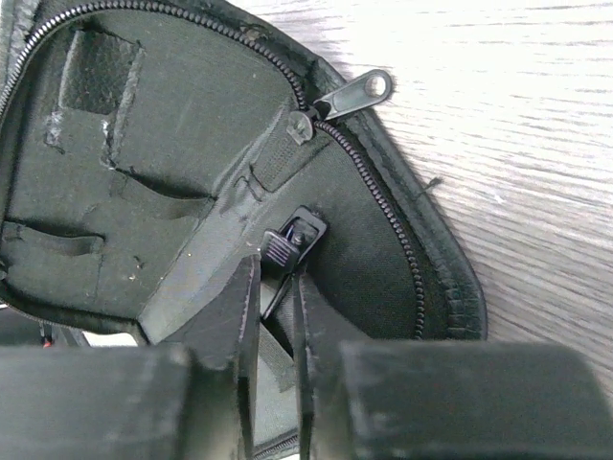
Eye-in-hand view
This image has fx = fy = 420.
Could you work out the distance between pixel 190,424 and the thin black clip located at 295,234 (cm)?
roughly 10.5 centimeters
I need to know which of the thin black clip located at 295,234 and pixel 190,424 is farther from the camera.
The thin black clip located at 295,234 is more distant.
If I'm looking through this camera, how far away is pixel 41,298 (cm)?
It's roughly 22.9 centimeters from the lens.
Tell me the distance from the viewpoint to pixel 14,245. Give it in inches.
The camera is 7.6 inches from pixel 14,245.
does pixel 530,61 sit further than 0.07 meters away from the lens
Yes
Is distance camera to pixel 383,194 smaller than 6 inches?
Yes
